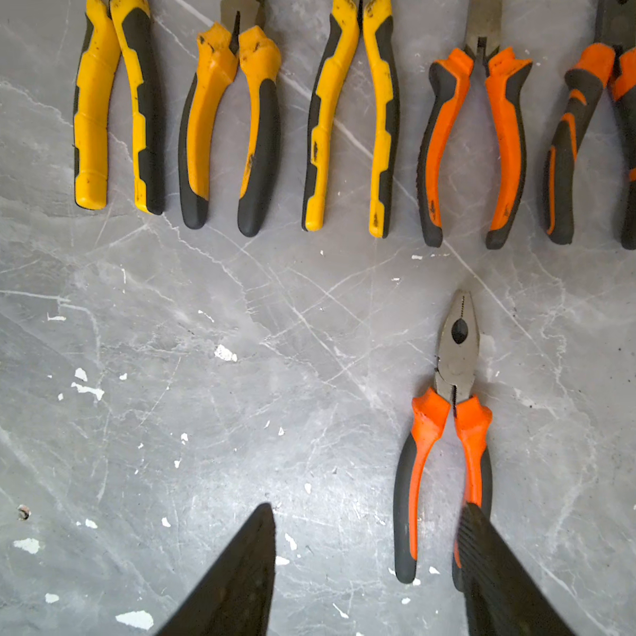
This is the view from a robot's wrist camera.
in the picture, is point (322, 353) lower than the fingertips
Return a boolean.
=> False.
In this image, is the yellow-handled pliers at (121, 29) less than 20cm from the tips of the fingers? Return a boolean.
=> False
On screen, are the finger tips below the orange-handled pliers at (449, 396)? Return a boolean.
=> True.
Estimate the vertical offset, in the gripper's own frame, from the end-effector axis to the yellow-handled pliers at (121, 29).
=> Up 13.6cm.
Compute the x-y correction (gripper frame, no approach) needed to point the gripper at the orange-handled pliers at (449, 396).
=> Right 4.9cm / down 3.7cm.
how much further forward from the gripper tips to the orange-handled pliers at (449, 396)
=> Around 9.9cm.
